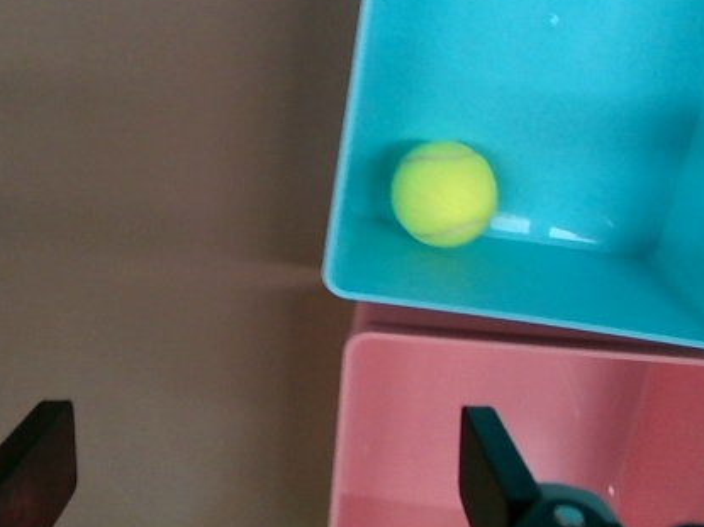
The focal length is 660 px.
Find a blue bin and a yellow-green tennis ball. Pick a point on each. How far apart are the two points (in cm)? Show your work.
Blue bin: at (608, 0), depth ≈ 39.6 cm
Yellow-green tennis ball: at (441, 185), depth ≈ 38.1 cm
Gap in the image plane ≈ 15.3 cm
Depth gap = 39.6 − 38.1 = 1.5 cm
Distance = √(gap in the image plane² + depth gap²) = √(15.3² + 1.5²) = 15.4 cm
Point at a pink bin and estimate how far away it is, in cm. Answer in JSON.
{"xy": [638, 427], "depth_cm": 47.8}
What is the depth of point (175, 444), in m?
0.505
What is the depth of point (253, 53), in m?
0.407
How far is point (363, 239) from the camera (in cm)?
39.4
